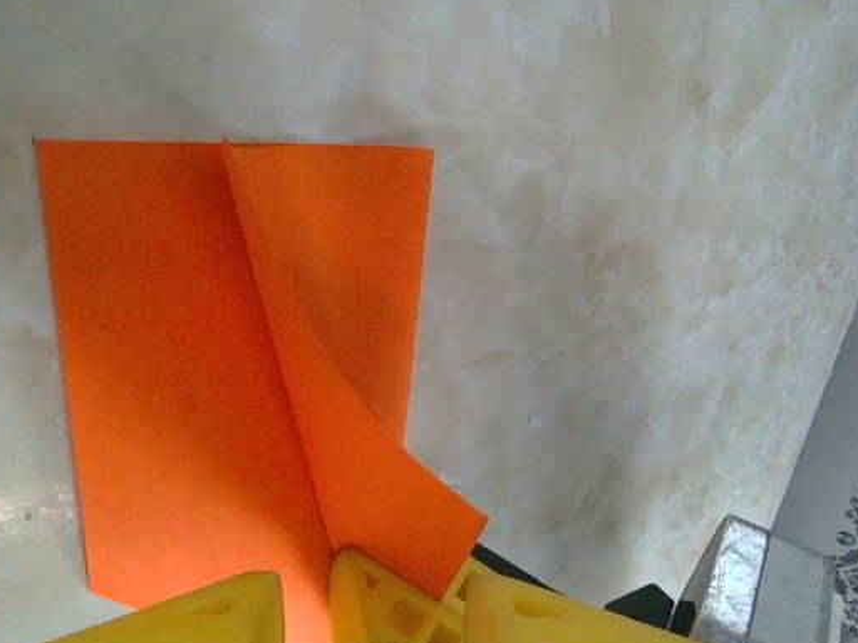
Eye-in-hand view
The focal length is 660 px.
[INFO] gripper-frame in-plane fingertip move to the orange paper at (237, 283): 33mm to the left; 21mm up
